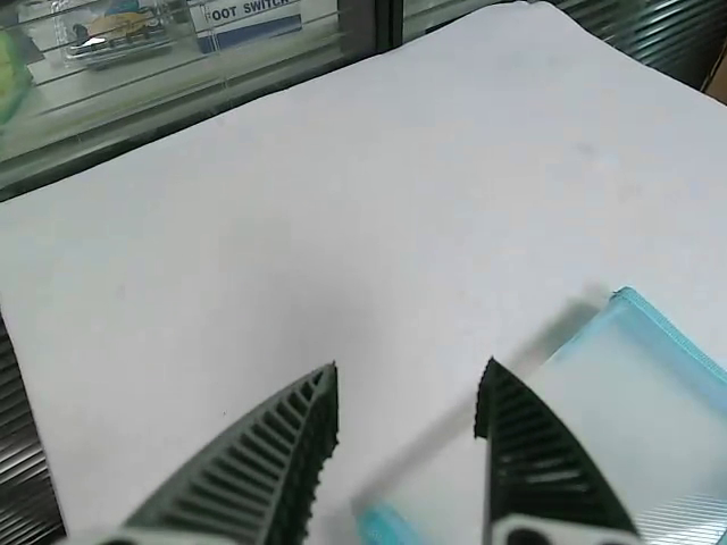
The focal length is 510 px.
> Find the depth of the pouch at (642, 387).
A: 22 cm
B: 31 cm
B
> Report the point-to-point distance between the pouch at (642, 387) and the surface at (60, 82).
A: 50 cm
B: 85 cm
C: 144 cm
D: 29 cm
A
> Find the distance between the surface at (482, 271) and the camera.
A: 64 cm
B: 37 cm
B
> How far is the surface at (151, 405) from where the picture was taken?
A: 31 cm
B: 49 cm
C: 76 cm
A
